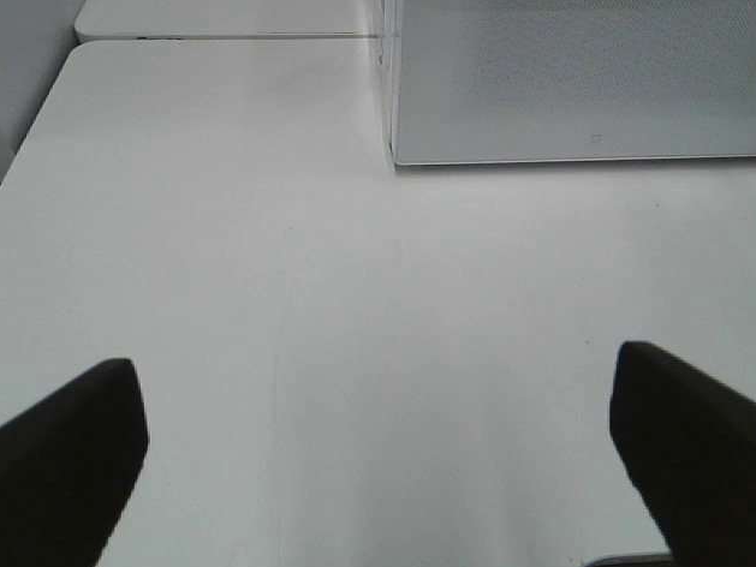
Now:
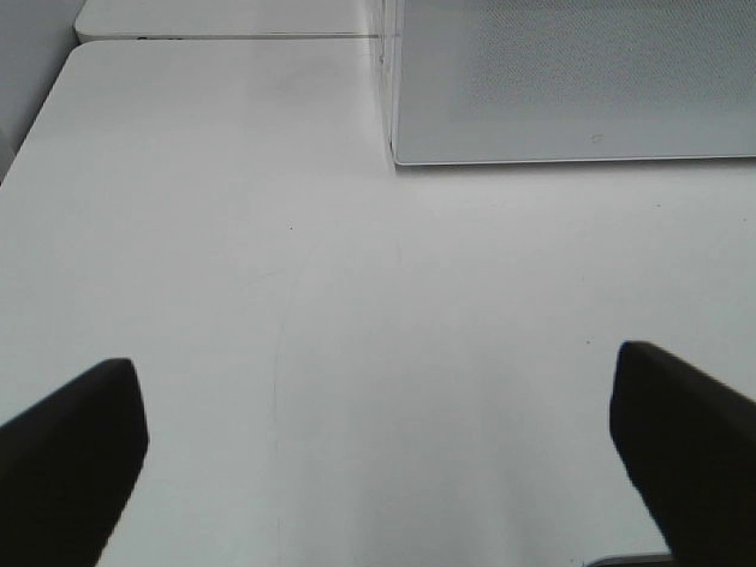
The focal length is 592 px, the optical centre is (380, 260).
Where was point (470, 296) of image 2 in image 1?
[469, 296]
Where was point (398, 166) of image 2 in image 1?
[398, 166]
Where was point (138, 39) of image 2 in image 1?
[138, 38]
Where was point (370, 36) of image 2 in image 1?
[370, 36]
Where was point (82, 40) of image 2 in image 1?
[81, 40]
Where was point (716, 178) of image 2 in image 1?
[716, 178]
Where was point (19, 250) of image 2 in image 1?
[19, 250]
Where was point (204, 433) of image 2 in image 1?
[203, 433]
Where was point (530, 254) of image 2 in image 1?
[529, 254]
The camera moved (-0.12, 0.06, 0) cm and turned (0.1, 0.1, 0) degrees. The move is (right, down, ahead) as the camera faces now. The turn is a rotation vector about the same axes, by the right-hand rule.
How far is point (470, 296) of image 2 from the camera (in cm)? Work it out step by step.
In image 1: (469, 296)
Lens distortion: small
Corrected for the turn = (469, 296) rotated by (-0.1, -0.1, 0) degrees = (468, 297)
Disparity in x = 468 - 470 = -2 px, too small to triangulate
Depth by eye ≈ 46.1 cm
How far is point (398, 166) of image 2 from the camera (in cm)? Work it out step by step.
In image 1: (398, 166)
Lens distortion: small
Corrected for the turn = (398, 166) rotated by (-0.1, -0.1, 0) degrees = (397, 167)
Disparity in x = 397 - 398 = -1 px, too small to triangulate
Depth by eye ≈ 56.4 cm
